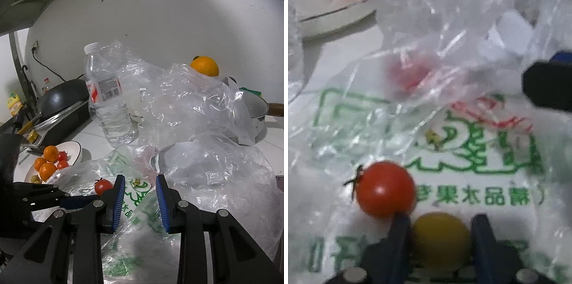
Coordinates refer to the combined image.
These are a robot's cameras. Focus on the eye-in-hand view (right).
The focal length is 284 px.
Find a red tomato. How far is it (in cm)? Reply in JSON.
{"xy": [385, 189], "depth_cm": 12.0}
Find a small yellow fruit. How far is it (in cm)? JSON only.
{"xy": [441, 242], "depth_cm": 10.8}
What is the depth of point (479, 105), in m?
0.16
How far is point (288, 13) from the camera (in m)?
0.16
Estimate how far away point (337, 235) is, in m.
0.13
